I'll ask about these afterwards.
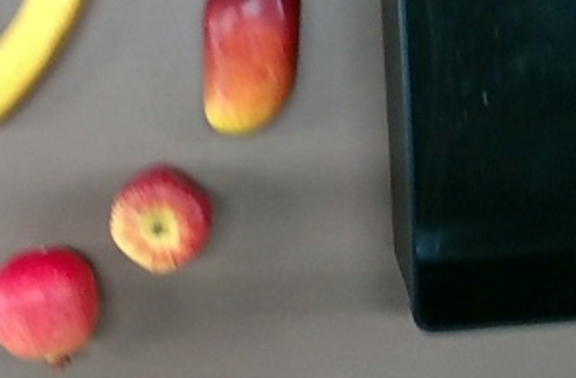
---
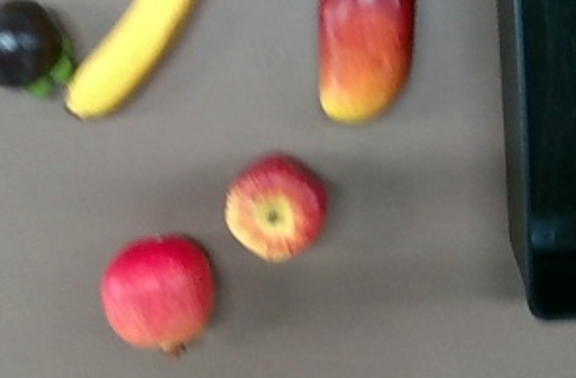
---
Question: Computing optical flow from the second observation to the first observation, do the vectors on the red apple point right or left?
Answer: left

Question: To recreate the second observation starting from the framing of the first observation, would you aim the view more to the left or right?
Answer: left

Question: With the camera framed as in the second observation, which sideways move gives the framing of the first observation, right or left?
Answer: right

